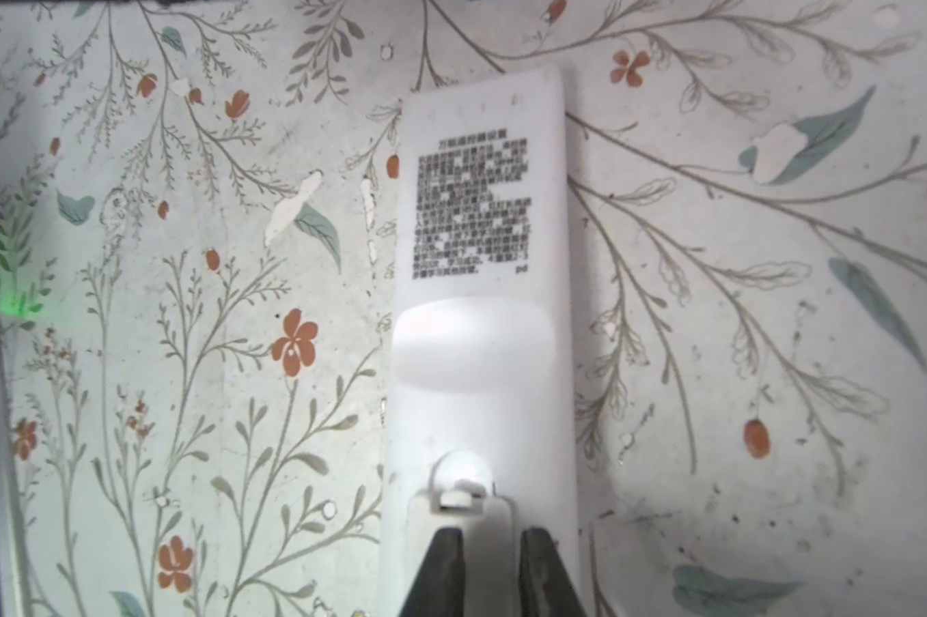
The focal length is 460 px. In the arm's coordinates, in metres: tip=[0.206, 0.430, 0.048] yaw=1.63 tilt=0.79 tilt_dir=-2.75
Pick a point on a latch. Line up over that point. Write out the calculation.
Latch: pixel (461, 498)
Going straight down, the gripper lands at: (495, 549)
Error right in the picture ≈ -0.007 m
Error up in the picture ≈ 0.009 m
Picture right, in the arm's axes = (cos(yaw), sin(yaw)) = (cos(1.63), sin(1.63)) = (-0.059, 0.998)
Picture up, in the arm's axes = (-sin(yaw), cos(yaw)) = (-0.998, -0.059)
Move = error right × picture right + error up × picture up = -0.007 × (-0.059, 0.998) + 0.009 × (-0.998, -0.059) = (-0.009, -0.008) m
Target = tip + move = (0.206, 0.430) + (-0.009, -0.008) = (0.197, 0.422) m
Length of the move = √((-0.009)² + (-0.008)²) = 0.012 m
Already lined up (within 0.02 m)? 0.012 < 0.02, so yes
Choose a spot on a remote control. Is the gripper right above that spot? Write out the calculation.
Remote control: pixel (481, 351)
Going straight down, the gripper lands at: (495, 549)
Error right in the picture ≈ -0.004 m
Error up in the picture ≈ 0.040 m
Picture right, in the arm's axes = (cos(yaw), sin(yaw)) = (cos(1.63), sin(1.63)) = (-0.059, 0.998)
Picture up, in the arm's axes = (-sin(yaw), cos(yaw)) = (-0.998, -0.059)
Move = error right × picture right + error up × picture up = -0.004 × (-0.059, 0.998) + 0.040 × (-0.998, -0.059) = (-0.040, -0.006) m
Target = tip + move = (0.206, 0.430) + (-0.040, -0.006) = (0.166, 0.424) m
Length of the move = √((-0.040)² + (-0.006)²) = 0.040 m
Lined up (within 0.02 m)? 0.040 ≥ 0.02, so no
